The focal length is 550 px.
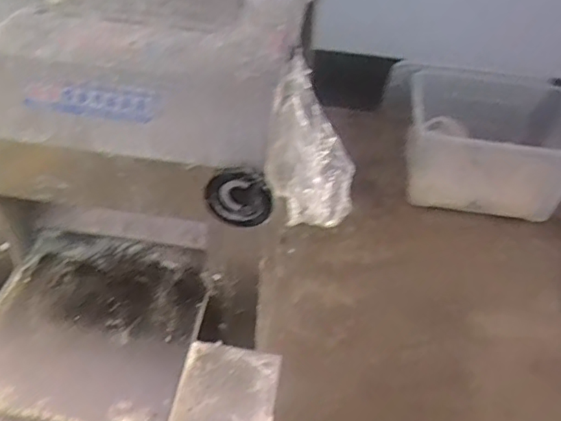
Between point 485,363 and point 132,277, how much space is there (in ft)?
4.076

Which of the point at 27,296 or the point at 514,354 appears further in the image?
the point at 514,354

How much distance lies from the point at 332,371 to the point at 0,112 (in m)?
1.249

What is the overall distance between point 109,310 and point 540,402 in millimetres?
1383

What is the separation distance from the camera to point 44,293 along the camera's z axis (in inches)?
38.04

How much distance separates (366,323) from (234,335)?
3.332 ft

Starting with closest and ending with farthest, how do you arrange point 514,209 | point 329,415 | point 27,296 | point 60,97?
point 60,97 → point 27,296 → point 329,415 → point 514,209

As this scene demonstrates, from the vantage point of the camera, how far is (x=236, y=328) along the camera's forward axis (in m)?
0.997

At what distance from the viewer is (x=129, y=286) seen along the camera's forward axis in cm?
102.5

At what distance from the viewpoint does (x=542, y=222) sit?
7.804 feet

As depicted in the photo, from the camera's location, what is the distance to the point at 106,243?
1.008 meters

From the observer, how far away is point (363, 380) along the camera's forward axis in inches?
67.04

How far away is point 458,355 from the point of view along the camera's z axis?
5.775 feet

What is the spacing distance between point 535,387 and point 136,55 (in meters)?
1.579

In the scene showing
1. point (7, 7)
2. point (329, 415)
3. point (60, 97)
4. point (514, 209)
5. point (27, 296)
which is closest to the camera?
point (60, 97)

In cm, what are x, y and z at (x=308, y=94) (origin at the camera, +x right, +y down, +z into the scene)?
(5.8, -24.2, 113.6)

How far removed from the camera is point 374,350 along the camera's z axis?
1743 mm

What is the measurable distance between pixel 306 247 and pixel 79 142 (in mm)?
1568

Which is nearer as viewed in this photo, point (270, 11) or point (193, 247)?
point (270, 11)

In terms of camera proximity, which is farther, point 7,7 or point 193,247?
point 193,247

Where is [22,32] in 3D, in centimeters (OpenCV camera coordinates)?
(-39.0, -27.0, 82.7)

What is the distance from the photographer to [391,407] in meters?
1.673

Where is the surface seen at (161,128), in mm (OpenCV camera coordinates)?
(-169, -117, 777)
